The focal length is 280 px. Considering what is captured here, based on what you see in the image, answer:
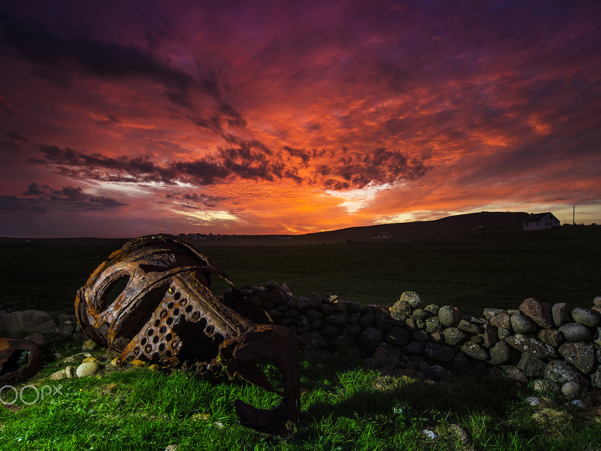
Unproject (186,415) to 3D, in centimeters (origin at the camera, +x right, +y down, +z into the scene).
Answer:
(-148, 247, 360)

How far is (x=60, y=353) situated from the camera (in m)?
6.01

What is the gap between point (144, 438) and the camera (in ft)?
10.2

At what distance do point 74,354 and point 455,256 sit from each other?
33.8 m

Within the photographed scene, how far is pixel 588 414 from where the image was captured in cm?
476

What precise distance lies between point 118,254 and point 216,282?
15.3 meters

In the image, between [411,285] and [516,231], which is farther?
[516,231]

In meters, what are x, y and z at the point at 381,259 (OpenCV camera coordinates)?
(9.42, 4.14, 32.82)

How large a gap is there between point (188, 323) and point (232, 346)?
91 cm

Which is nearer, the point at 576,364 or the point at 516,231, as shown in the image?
the point at 576,364

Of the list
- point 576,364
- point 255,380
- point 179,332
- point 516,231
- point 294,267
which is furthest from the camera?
point 516,231

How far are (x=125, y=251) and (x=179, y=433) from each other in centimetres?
337

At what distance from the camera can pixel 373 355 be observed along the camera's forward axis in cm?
745

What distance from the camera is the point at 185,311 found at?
3.69 metres

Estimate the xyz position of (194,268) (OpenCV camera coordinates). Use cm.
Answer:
(-160, 66, 420)

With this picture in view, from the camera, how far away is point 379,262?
3099 centimetres

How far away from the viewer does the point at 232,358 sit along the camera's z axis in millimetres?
2958

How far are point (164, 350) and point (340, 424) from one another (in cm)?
251

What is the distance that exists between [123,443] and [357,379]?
3972 mm

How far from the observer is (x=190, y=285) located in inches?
153

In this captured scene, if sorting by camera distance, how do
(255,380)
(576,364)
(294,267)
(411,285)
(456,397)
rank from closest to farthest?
(255,380)
(456,397)
(576,364)
(411,285)
(294,267)

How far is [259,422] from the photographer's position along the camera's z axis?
2890 millimetres

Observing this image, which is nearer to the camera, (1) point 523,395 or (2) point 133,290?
(2) point 133,290
